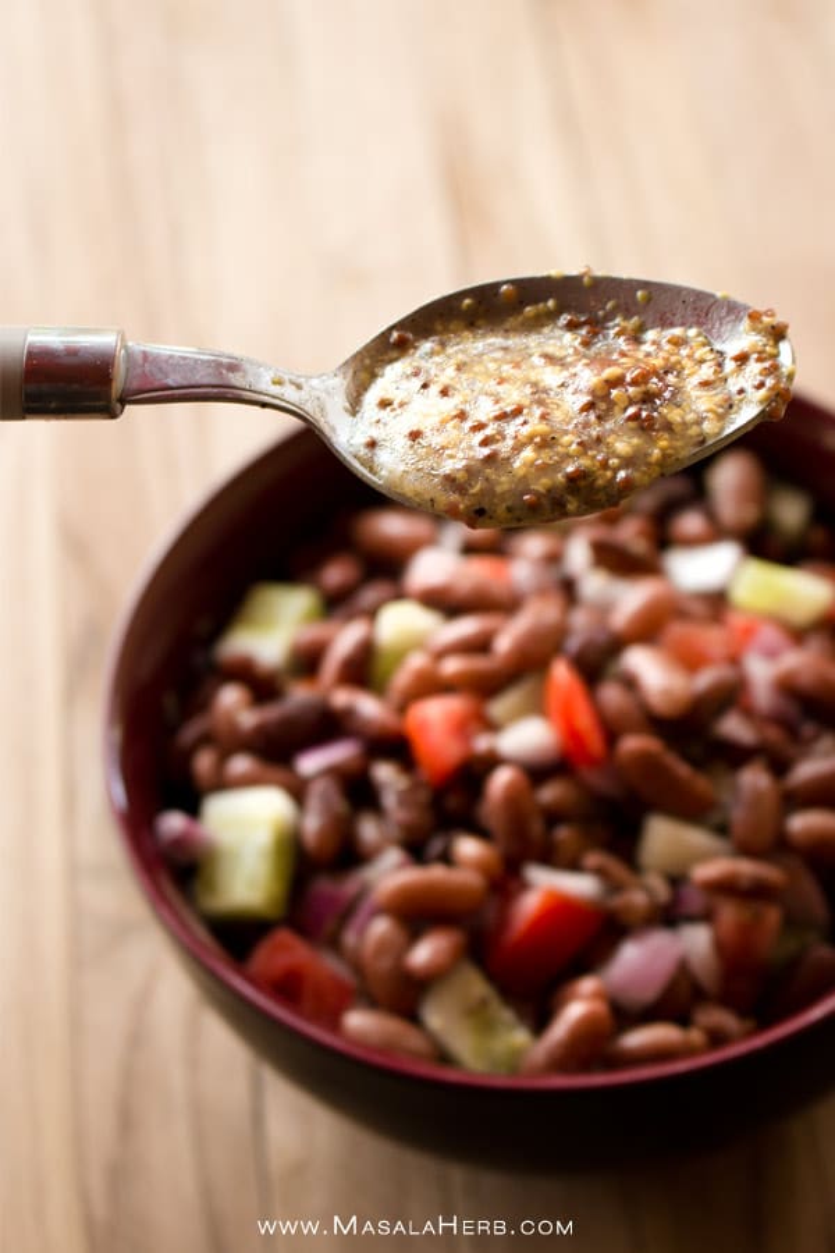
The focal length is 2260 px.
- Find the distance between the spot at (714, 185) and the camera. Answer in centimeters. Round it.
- About 44 cm.
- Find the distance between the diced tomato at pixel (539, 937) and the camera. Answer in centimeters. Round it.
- About 32 cm.
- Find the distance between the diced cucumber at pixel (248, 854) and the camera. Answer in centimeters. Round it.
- About 33 cm.
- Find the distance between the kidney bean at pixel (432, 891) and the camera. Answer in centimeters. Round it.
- About 32 cm.
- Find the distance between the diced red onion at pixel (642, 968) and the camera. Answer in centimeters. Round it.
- About 32 cm.
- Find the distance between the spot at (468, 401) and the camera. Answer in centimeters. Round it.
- About 28 cm.
